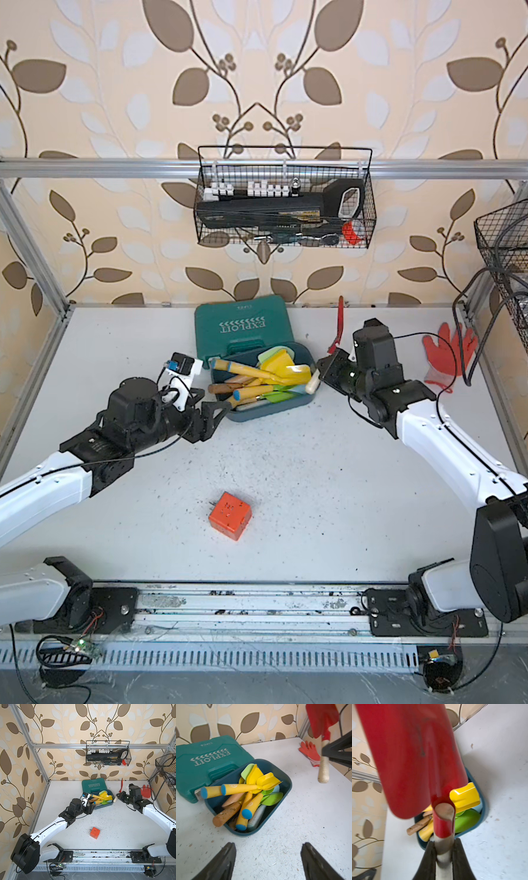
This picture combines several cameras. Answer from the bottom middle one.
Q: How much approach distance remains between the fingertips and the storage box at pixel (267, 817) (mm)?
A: Approximately 126 millimeters.
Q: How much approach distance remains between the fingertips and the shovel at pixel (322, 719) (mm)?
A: Approximately 199 millimeters.
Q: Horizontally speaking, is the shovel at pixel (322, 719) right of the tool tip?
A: Yes.
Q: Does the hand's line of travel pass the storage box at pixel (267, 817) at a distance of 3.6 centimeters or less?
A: No.
